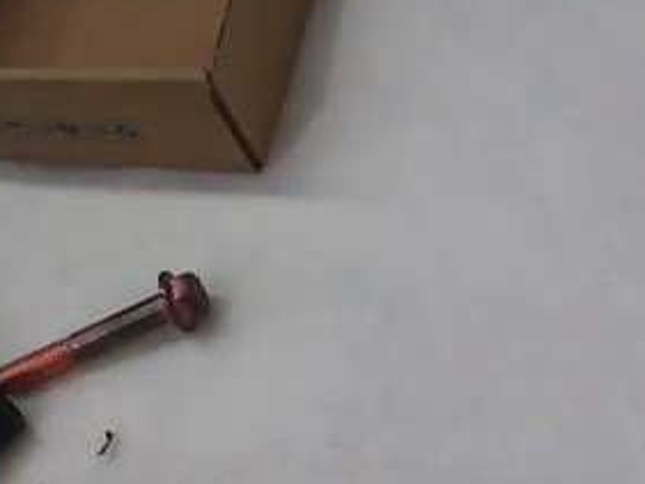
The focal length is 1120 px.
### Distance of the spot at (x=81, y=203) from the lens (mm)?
376

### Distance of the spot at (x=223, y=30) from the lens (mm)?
344

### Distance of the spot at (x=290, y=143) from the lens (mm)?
365

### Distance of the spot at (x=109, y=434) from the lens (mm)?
330

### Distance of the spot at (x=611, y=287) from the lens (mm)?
314

